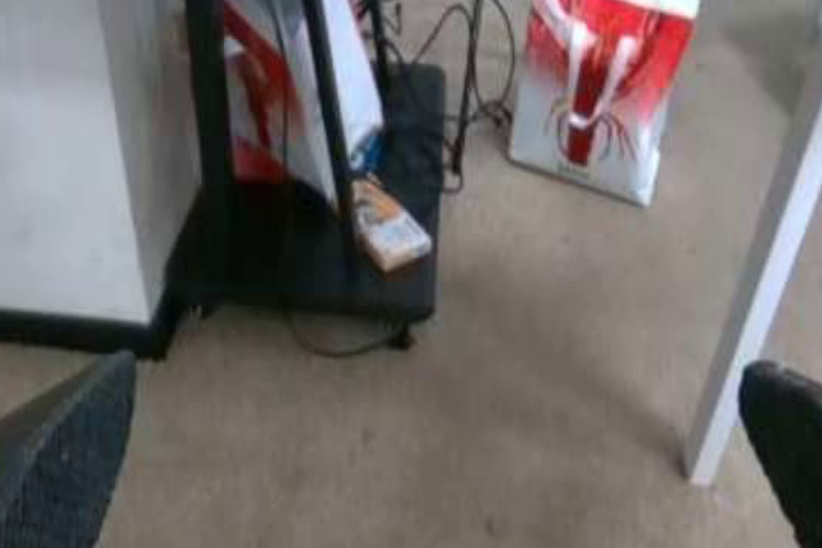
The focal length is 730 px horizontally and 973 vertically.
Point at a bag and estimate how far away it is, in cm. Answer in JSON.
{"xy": [609, 29], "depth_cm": 132.9}
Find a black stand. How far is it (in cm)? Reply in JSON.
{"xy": [265, 245], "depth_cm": 120.0}
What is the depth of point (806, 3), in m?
2.198
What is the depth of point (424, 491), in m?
0.992
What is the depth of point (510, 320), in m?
1.220
